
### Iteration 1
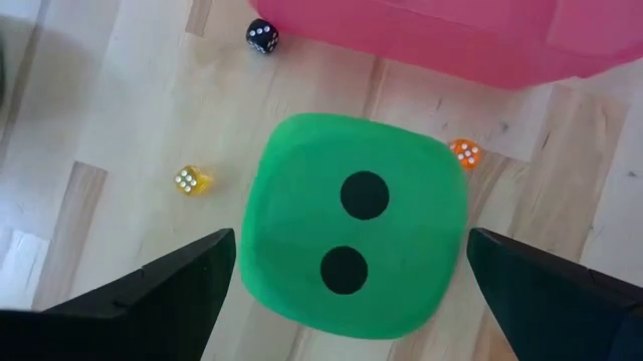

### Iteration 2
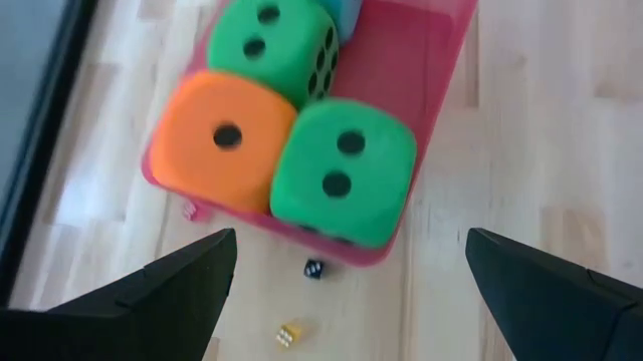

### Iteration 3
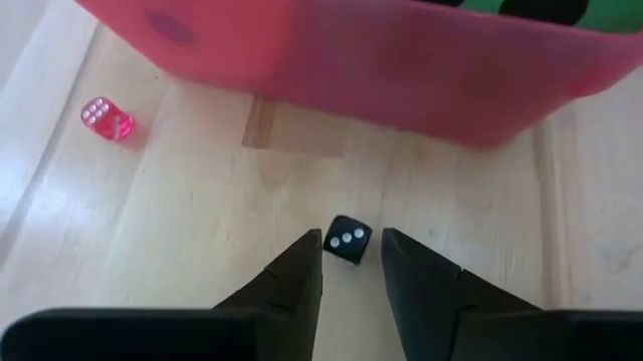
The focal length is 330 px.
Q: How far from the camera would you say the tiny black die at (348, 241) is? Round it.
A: 11 cm.
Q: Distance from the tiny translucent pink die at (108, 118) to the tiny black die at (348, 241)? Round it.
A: 11 cm.
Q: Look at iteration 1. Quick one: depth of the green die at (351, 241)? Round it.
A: 11 cm.
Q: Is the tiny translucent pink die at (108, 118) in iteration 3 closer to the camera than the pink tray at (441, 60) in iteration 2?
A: Yes.
